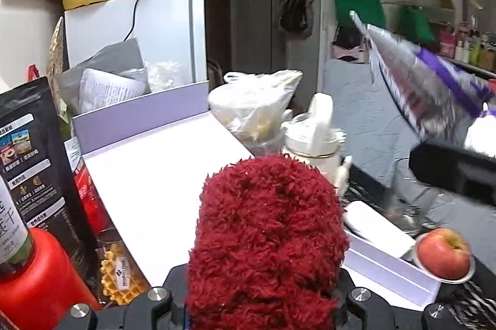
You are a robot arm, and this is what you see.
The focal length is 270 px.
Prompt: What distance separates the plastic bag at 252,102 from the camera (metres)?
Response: 0.432 m.

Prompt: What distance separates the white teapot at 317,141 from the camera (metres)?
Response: 0.348 m.

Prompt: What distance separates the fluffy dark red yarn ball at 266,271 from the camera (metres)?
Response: 0.073 m.

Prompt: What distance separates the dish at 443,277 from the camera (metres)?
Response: 0.242 m.

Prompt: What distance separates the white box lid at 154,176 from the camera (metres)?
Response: 0.323 m.

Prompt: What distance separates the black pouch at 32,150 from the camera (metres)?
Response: 0.206 m.

